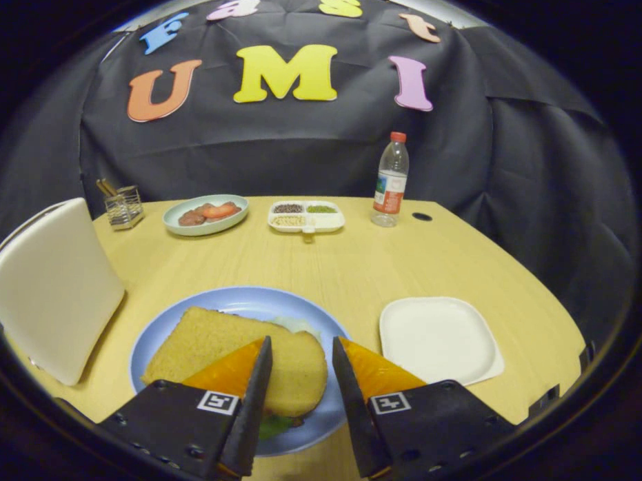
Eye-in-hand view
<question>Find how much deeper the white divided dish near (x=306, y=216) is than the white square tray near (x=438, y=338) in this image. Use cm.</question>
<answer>27.9</answer>
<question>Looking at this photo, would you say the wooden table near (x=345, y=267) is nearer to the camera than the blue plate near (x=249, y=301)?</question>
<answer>no</answer>
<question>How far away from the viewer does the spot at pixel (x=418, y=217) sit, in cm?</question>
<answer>56.8</answer>
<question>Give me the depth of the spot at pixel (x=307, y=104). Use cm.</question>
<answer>61.8</answer>
